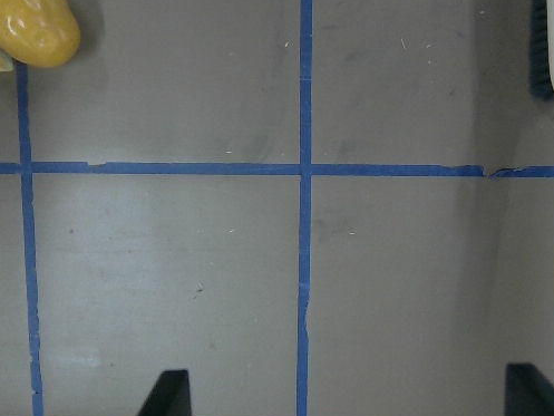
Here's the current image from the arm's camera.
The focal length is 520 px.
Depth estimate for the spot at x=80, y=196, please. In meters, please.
The spot at x=80, y=196 sits about 0.463 meters away.
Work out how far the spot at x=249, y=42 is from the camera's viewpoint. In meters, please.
Its depth is about 0.434 meters.
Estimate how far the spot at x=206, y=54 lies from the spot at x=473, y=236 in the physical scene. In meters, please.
approx 0.279 meters
